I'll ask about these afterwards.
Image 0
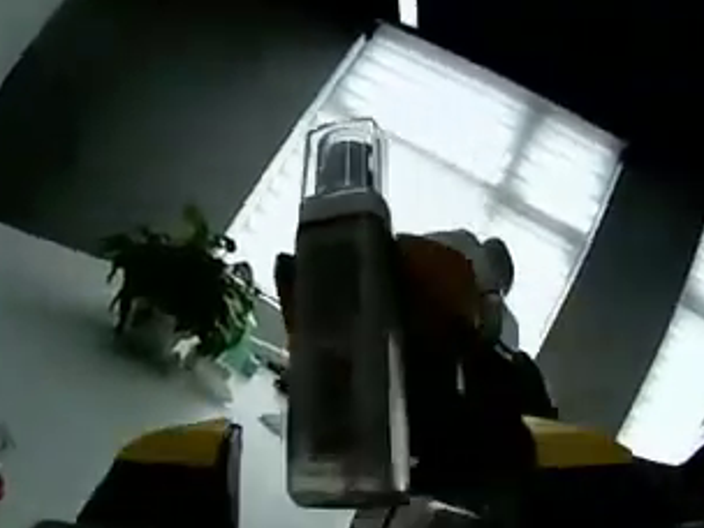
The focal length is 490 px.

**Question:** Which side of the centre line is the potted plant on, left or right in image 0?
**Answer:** Left

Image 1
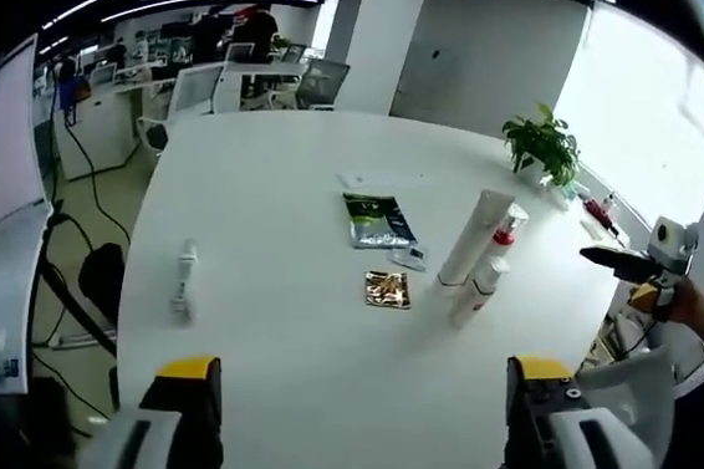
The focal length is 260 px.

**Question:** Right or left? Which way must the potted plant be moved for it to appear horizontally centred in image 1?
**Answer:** Left

